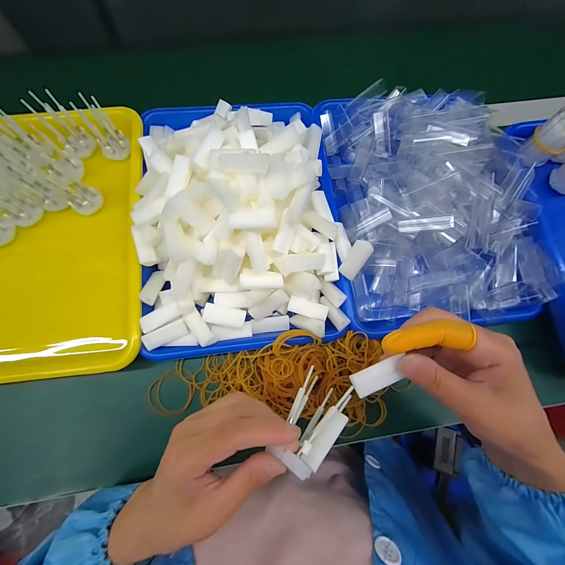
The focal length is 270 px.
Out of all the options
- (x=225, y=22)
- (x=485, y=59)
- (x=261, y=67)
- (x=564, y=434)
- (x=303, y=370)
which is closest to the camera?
(x=303, y=370)

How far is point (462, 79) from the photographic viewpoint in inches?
49.28

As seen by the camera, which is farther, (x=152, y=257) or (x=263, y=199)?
(x=152, y=257)

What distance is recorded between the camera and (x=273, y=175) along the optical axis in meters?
0.260

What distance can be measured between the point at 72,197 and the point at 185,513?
1.144 feet

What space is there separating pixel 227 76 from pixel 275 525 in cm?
203.3

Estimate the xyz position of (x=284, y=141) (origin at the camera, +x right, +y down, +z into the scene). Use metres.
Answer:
(0.002, -0.157, 0.298)

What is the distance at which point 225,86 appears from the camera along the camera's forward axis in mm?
1661

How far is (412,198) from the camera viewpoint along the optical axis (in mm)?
331

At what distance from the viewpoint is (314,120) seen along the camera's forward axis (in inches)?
14.84

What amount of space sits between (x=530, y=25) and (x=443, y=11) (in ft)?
1.352

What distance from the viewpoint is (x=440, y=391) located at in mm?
187

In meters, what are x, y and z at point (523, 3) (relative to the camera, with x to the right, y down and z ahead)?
(1.139, -1.319, 1.272)

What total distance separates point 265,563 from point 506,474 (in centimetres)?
20.1

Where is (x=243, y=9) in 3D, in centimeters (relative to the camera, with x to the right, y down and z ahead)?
(-20.3, -143.1, 140.9)

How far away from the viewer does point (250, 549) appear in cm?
20.6

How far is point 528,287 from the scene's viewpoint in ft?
1.081

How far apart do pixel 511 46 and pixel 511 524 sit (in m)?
1.772

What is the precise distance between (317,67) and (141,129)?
1.752 meters

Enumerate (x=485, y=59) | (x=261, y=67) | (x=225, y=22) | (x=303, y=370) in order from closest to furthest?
(x=303, y=370), (x=485, y=59), (x=225, y=22), (x=261, y=67)

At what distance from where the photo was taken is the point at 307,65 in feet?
5.454

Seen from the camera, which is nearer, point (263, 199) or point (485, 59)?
point (263, 199)
